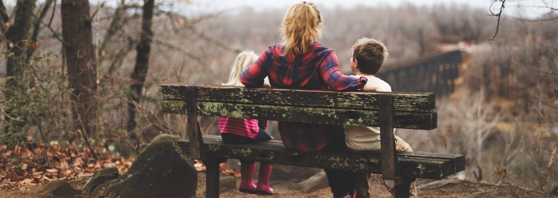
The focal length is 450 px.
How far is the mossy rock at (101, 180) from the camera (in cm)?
451.2
